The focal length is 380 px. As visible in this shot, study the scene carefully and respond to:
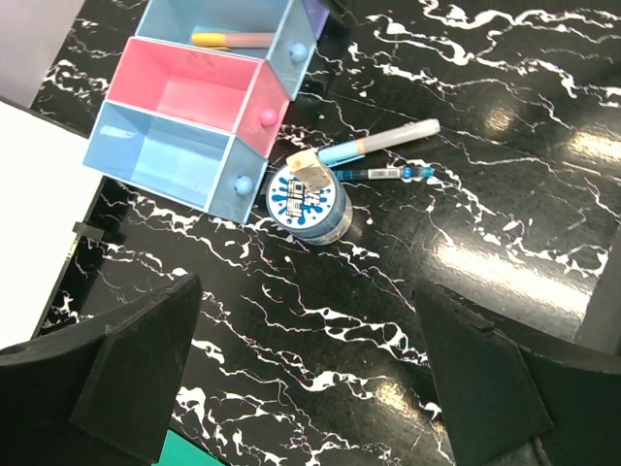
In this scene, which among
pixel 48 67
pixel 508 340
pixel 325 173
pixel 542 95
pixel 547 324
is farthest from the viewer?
pixel 48 67

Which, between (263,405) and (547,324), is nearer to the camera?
(547,324)

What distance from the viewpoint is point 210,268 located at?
1.331 feet

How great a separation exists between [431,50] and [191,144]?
27.0 centimetres

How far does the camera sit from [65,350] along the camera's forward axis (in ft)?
0.242

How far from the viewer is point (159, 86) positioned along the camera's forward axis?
0.451 metres

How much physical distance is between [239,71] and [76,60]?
0.300 metres

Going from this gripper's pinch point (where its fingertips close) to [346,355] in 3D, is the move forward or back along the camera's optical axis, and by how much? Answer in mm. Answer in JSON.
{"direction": "forward", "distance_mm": 203}

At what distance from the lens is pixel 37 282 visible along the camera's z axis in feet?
1.364

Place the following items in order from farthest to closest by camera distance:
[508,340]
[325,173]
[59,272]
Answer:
[59,272], [325,173], [508,340]

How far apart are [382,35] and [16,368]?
1.425ft

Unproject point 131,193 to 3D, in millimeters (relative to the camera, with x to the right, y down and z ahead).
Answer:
(-216, -51, 451)

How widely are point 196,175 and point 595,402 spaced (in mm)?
406

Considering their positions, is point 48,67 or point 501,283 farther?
point 48,67

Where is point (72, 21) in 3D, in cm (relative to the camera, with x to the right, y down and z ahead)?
(-34.1, -30.5, 53.2)

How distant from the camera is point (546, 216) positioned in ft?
1.080

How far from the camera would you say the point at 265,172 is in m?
0.409

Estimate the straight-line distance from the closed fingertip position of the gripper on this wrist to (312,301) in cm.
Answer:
22.5

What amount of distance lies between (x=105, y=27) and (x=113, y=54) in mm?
49

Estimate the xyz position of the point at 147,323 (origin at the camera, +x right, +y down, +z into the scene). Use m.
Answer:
(-0.045, 0.024, 0.102)

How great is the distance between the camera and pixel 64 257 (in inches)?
16.73

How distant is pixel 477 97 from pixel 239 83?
9.61 inches

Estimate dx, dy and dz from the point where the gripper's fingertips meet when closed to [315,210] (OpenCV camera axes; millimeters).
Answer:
(5, -41, 163)

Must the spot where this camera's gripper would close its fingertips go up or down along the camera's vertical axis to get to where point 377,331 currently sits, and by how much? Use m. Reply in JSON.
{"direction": "down", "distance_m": 0.068}

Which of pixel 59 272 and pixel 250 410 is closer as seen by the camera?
pixel 250 410

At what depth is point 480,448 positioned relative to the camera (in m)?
0.093

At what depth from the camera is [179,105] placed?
0.445 metres
